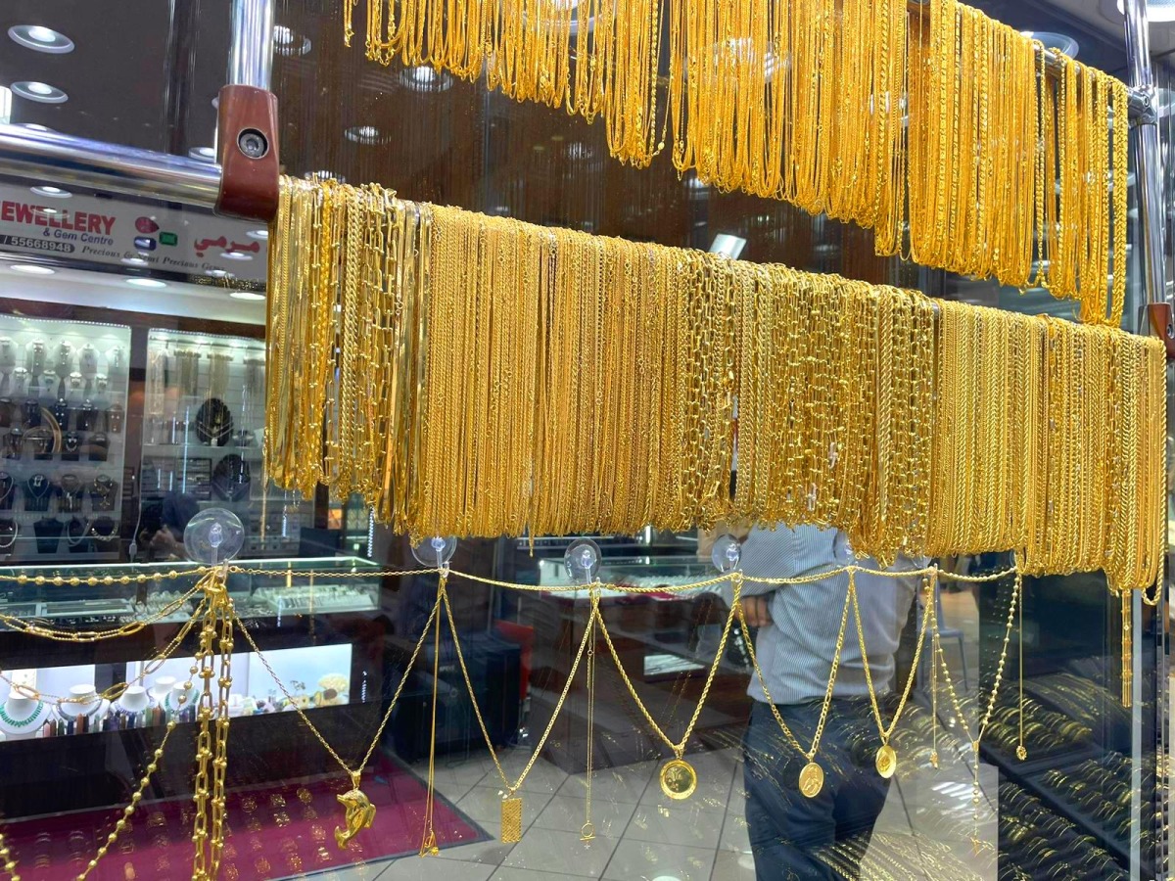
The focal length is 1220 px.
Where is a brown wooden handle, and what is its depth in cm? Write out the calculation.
Position in the image: (248, 153)
Endpoints: (246, 86), (249, 218)
Apparent size = √((249 − 246)² + (218 − 86)²) = 132 px
Real size ≈ 8.8 cm
Distance = focal length × real size ÷ apparent size = 1220 × 8.8 ÷ 132 = 81.3 cm
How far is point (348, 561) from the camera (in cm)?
102.6
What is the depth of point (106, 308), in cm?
96.2
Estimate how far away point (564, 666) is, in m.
1.11
